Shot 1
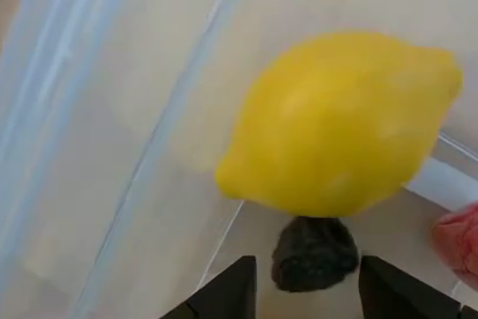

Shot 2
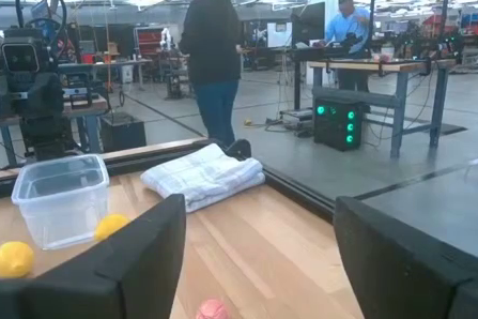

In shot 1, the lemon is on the right.
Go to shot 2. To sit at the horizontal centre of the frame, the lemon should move right.
